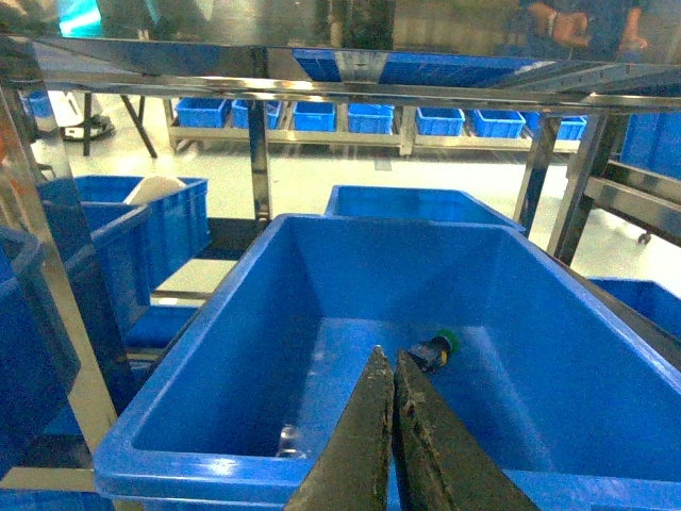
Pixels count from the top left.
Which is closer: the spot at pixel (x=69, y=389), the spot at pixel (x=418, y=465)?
spot at pixel (x=418, y=465)
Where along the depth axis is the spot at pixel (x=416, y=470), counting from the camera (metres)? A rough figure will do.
0.07
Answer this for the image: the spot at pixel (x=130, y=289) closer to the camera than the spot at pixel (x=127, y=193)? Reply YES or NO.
YES
